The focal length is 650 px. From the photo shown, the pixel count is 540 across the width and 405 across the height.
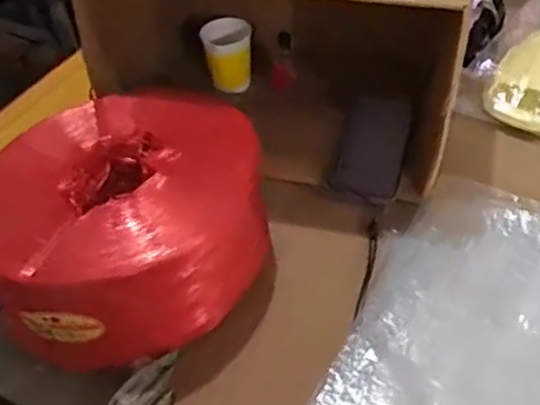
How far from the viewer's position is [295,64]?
0.879 metres

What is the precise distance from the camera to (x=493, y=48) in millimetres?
944

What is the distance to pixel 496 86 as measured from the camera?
0.859m

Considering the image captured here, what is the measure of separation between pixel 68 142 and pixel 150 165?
0.327 ft

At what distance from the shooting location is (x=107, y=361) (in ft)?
1.892

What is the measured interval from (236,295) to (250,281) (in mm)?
22

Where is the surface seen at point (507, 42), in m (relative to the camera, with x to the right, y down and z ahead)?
(0.348, -0.235, 0.948)

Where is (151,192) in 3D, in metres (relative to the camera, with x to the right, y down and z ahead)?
(-0.110, -0.009, 0.603)

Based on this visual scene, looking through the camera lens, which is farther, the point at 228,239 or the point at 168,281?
the point at 228,239

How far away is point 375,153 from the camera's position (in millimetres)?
738

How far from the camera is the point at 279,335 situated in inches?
27.95

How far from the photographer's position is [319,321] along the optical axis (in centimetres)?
71.9

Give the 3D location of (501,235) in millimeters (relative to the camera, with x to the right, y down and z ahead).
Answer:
(240, 34, 671)

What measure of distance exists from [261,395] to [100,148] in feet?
1.026

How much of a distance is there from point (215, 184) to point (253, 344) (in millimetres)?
211

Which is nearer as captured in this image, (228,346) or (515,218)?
(228,346)

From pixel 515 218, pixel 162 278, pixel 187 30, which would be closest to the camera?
pixel 162 278

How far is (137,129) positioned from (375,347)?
31.2 cm

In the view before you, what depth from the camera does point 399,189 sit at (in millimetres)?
733

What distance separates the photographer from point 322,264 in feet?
2.355

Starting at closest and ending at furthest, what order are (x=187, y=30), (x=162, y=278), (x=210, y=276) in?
(x=162, y=278), (x=210, y=276), (x=187, y=30)

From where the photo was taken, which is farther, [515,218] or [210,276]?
[515,218]

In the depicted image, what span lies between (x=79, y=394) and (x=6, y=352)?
102 millimetres
